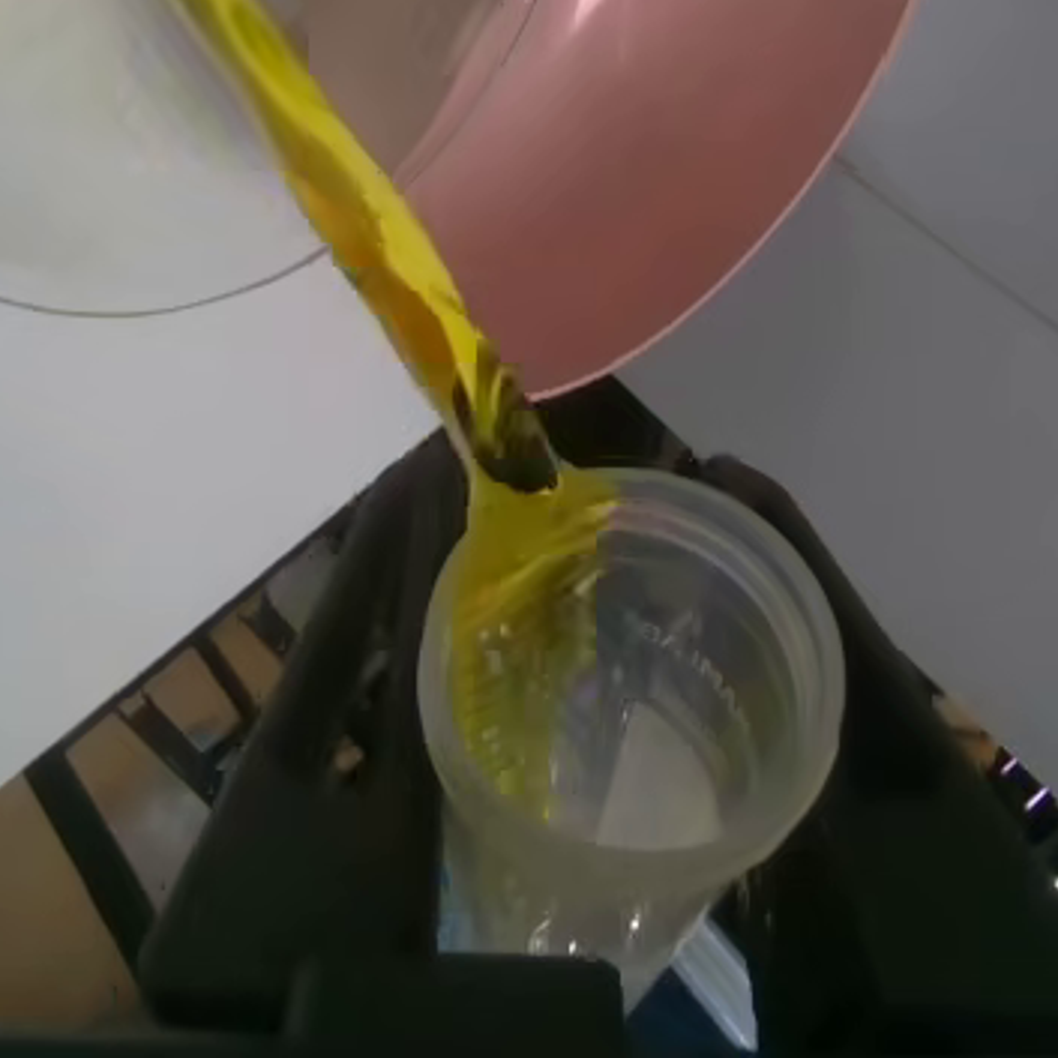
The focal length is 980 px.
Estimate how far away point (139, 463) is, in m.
0.286
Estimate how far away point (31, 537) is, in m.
0.279
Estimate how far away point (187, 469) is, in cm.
30.3
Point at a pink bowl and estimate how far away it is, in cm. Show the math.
Position in the image: (624, 169)
Edges: (514, 49), (777, 221)
Apparent span = sqrt((777 - 514)^2 + (221 - 49)^2) = 314 px
Physical span ≈ 8.4 cm
Distance = focal length * physical span / apparent span = 980 * 8.4 / 314 = 26.2 cm
